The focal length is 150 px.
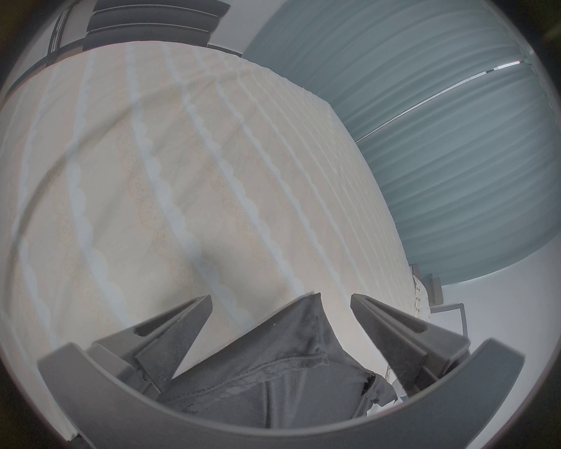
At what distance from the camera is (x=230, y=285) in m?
0.13

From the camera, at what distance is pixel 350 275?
0.27 m

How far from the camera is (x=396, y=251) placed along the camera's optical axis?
0.67 m

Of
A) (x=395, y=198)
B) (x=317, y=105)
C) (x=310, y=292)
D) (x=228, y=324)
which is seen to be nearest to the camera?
(x=228, y=324)

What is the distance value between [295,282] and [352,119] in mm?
1306

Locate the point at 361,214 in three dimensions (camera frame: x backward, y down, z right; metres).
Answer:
(-0.420, -0.030, 0.245)

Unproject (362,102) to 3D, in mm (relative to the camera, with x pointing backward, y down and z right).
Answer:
(-863, -922, 631)

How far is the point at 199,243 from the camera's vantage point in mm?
125

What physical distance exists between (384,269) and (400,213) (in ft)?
3.14

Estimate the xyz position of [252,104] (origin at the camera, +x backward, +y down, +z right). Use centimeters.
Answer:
(-24.7, -23.4, -5.3)

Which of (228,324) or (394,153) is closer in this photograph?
(228,324)

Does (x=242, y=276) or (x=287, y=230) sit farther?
(x=287, y=230)

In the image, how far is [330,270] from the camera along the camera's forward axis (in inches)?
9.24

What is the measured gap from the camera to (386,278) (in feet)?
1.44

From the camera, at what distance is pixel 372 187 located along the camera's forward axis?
691 mm

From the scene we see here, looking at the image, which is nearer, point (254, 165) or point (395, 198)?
point (254, 165)

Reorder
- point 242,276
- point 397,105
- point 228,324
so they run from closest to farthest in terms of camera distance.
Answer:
1. point 228,324
2. point 242,276
3. point 397,105

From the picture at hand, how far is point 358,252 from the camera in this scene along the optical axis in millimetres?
326

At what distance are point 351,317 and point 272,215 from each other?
239 millimetres

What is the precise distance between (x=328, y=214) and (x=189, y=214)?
0.782ft

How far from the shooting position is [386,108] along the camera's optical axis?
2.595ft

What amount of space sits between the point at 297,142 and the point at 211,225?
0.26 m

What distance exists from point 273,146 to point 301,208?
0.384 ft
